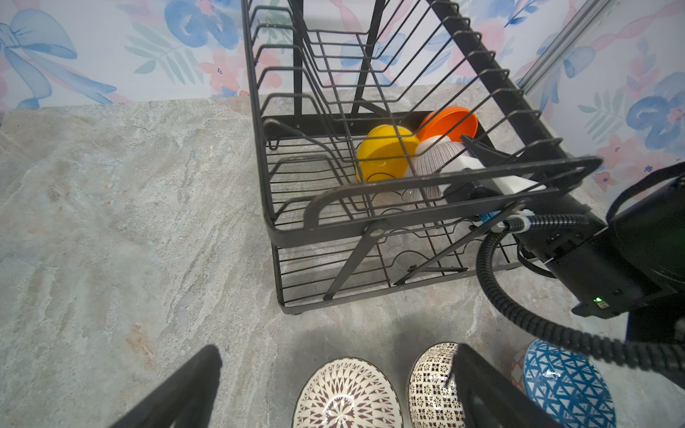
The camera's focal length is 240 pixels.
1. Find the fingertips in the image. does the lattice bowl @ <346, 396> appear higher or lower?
In the image, the lattice bowl @ <346, 396> appears lower than the fingertips.
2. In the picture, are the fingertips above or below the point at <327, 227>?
The fingertips appear below the point at <327, 227> in the picture.
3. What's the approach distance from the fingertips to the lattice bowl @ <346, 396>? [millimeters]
About 108mm, forward only.
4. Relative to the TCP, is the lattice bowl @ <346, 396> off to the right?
Yes
